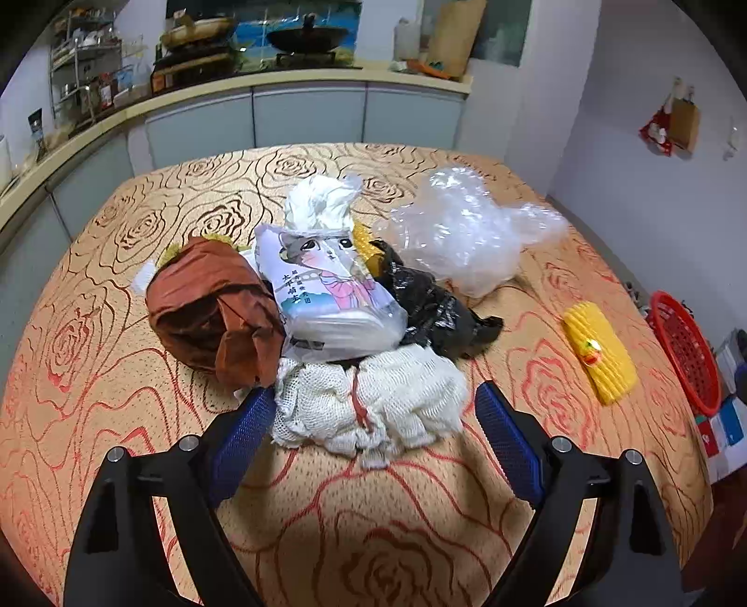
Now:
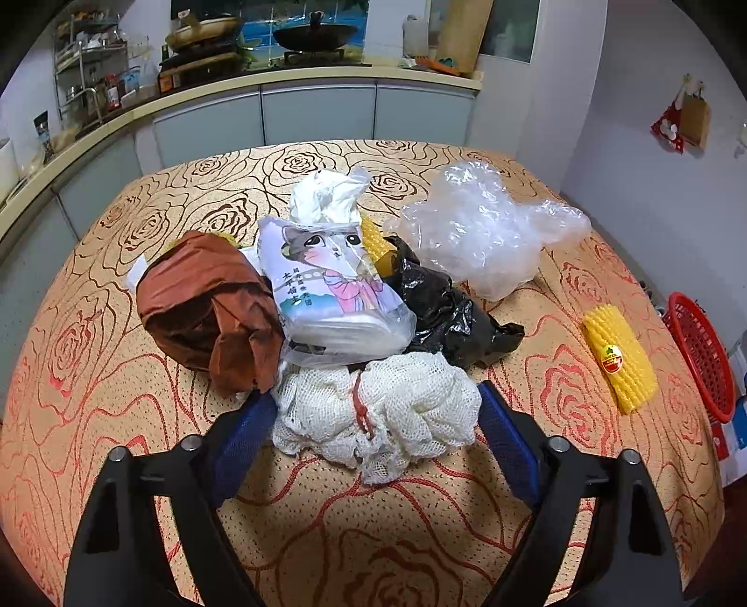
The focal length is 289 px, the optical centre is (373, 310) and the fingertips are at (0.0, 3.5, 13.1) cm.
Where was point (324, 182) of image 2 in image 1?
[318, 188]
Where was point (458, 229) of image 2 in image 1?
[443, 230]
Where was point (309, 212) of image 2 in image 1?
[305, 218]
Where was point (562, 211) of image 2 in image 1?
[542, 213]
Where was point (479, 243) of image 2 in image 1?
[462, 244]
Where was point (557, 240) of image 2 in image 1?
[537, 241]
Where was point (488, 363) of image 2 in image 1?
[471, 355]
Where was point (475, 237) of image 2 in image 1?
[459, 238]
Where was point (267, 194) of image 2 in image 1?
[260, 195]
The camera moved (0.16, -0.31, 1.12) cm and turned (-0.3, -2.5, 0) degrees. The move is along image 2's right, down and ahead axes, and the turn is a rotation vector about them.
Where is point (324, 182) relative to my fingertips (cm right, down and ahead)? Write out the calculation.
Same point in image 1: (318, 188)
Lens distortion: small
Without the rotation = (318, 188) rotated by (0.3, 2.5, 0) degrees = (331, 187)
Parallax in x = 331 - 324 = 7 px, too small to triangulate
Estimated depth ≈ 14.6 cm
Right of the camera ≈ -2.7 cm
Down from the camera ≈ -7.0 cm
From the fingertips = (right, down, depth) - fingertips = (-2.7, -7.0, 14.6) - (0.0, 3.5, 13.1) = (-2.7, -10.5, 1.5) cm
Would closing now pinch that exact spot? no
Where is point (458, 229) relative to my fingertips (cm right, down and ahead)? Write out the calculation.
Same point in image 1: (443, 230)
Lens distortion: small
Without the rotation = (443, 230) rotated by (0.3, 2.5, 0) degrees = (457, 227)
Parallax in y = 227 - 229 = -2 px, too small to triangulate
Estimated depth ≈ 13.6 cm
Right of the camera ≈ 4.3 cm
Down from the camera ≈ -4.1 cm
From the fingertips = (right, down, depth) - fingertips = (4.3, -4.1, 13.6) - (0.0, 3.5, 13.1) = (4.3, -7.6, 0.5) cm
Would closing now pinch that exact spot? no
